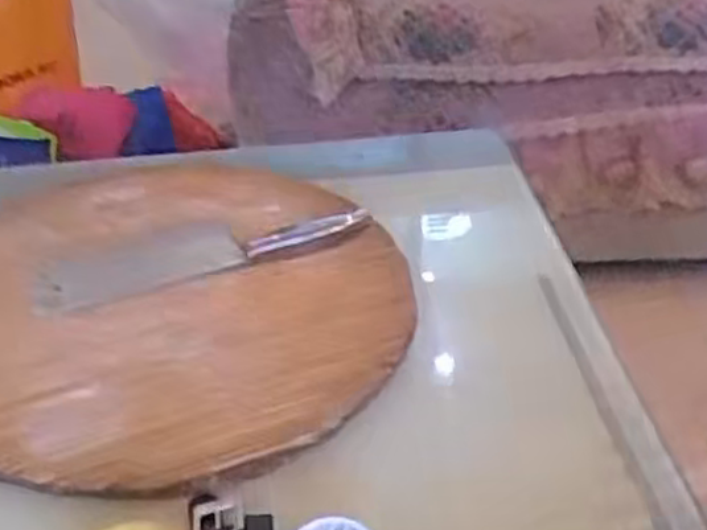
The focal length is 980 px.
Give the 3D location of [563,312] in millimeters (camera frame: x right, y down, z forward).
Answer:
(187, 42, 881)

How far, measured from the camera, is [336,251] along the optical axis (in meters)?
0.86

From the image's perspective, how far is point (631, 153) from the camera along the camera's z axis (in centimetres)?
150.9

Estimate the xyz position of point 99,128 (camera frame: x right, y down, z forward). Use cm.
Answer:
(-43.8, -23.5, 166.8)

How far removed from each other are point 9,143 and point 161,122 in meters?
0.30

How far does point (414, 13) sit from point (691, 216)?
0.55m

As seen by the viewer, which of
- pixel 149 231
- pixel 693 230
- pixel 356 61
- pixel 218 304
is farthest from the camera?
pixel 693 230

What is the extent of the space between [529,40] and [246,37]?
414 mm

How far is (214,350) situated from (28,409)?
0.14 metres

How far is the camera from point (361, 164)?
1026 mm

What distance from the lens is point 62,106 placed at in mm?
1675

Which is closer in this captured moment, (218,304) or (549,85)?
(218,304)

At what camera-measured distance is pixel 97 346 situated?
0.75 m

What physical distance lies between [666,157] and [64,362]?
107.1 centimetres

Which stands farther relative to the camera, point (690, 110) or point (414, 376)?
point (690, 110)

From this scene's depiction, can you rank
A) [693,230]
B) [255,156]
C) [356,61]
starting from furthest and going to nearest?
[693,230] > [356,61] > [255,156]

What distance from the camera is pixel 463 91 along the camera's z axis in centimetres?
144.4

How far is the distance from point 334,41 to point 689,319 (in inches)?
29.47

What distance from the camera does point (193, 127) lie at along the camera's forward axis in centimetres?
176.2

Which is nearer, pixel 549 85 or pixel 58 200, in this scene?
pixel 58 200

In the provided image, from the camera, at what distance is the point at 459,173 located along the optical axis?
1049 mm

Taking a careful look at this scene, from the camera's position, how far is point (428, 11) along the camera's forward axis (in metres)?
1.47

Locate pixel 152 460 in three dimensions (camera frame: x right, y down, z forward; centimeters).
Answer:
(-13.8, 13.4, 66.5)
